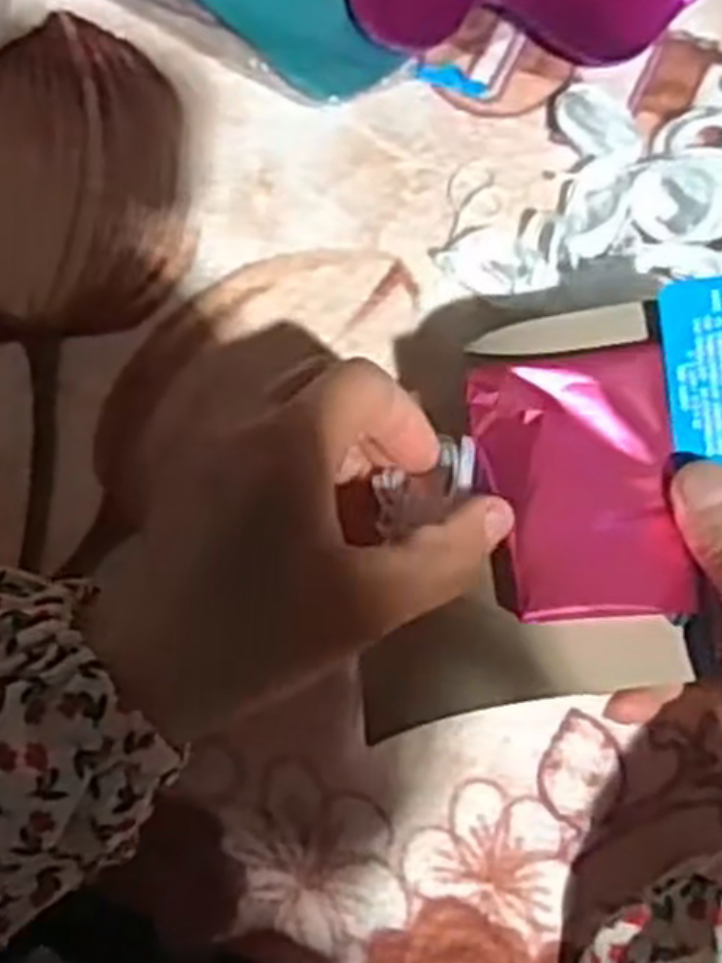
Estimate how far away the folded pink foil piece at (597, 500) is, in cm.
32.9
